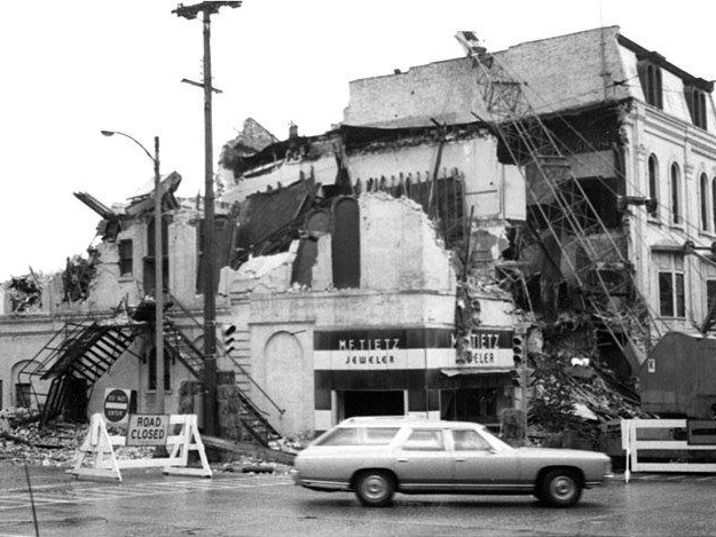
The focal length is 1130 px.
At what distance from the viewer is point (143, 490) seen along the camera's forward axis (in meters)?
21.8

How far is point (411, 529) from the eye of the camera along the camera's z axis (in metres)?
15.4

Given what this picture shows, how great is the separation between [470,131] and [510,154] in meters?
1.91

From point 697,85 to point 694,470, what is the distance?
3023cm

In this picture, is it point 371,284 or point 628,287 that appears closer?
point 371,284

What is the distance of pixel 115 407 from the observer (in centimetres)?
2440

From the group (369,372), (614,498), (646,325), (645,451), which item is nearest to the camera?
(614,498)

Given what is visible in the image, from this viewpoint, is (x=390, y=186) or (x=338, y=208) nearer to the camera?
(x=338, y=208)

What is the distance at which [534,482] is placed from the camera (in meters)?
18.1

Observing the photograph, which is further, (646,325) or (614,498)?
(646,325)

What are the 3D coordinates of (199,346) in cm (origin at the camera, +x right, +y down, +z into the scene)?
(-523, 258, 3739)

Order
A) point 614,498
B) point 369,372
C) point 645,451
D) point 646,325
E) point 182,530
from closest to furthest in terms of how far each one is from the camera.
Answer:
point 182,530 → point 614,498 → point 645,451 → point 369,372 → point 646,325

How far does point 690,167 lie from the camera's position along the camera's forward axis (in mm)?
47605

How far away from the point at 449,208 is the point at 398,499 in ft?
81.3

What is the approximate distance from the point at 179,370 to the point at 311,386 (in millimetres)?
5591

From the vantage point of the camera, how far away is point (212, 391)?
95.5 feet

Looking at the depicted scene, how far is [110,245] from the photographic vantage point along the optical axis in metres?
40.9

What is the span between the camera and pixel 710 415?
2431 cm

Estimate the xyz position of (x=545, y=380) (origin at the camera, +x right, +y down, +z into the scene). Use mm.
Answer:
(6342, 3790, 38250)

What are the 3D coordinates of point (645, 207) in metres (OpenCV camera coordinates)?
(11.17, -2.36, 44.05)

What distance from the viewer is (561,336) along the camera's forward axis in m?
42.0

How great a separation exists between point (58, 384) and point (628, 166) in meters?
22.7

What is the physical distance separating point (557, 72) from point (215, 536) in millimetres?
35213
